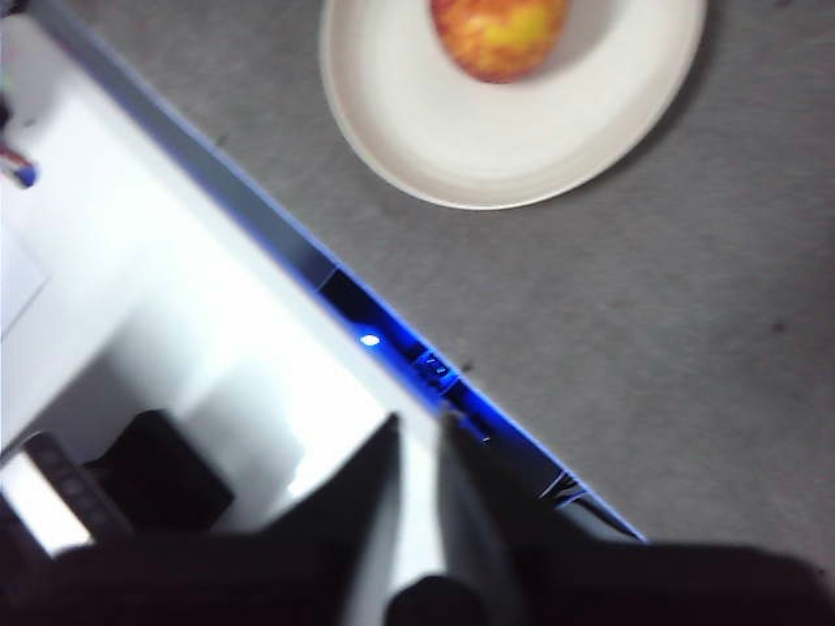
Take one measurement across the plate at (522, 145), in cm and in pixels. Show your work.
Actual size ≈ 18.5 cm
Opposite edges: (330, 104), (669, 104)
Size in pixels = 669 - 330 = 339 px
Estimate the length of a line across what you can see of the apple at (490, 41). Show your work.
Actual size ≈ 5.7 cm
Opposite edges: (440, 41), (556, 41)
Size in pixels = 556 - 440 = 116 px
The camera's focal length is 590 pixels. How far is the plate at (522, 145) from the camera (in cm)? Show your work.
Distance = focal length × actual size / size in pixels = 590 × 18.5 / 339 = 32.2 cm
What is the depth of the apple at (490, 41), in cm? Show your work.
Distance = focal length × actual size / size in pixels = 590 × 5.7 / 116 = 29.0 cm
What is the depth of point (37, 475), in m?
0.316
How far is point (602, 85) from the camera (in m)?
0.319
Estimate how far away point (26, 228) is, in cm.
42.5
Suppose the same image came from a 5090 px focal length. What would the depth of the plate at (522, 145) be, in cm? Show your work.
Distance = focal length × actual size / size in pixels = 5090 × 18.5 / 339 = 277.8 cm
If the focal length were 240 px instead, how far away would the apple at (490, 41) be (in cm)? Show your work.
Distance = focal length × actual size / size in pixels = 240 × 5.7 / 116 = 11.8 cm
